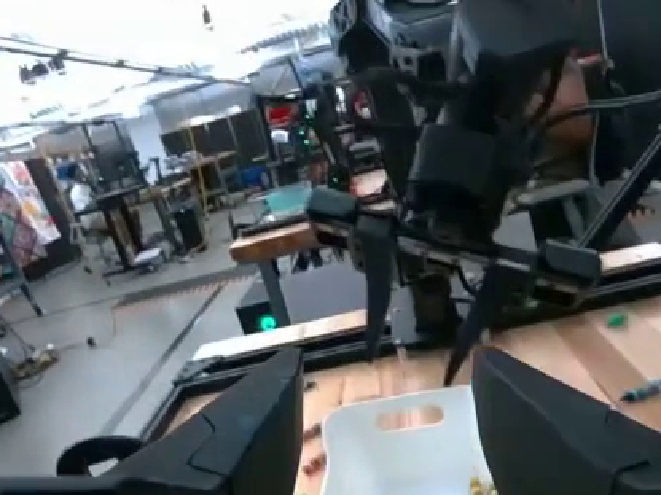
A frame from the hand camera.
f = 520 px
**How much more must the gripper move forward for its fingers to be level with the white plastic bin at column 411, row 465 in centimetres?**
26.3

**By how much, and which way, is the white plastic bin at column 411, row 465 off to the side of the gripper in centimetres?**
4.5 right

**What vertical offset, in the gripper frame, lies between the white plastic bin at column 411, row 465 and the gripper's approach axis in centimetres?**
23.9 down

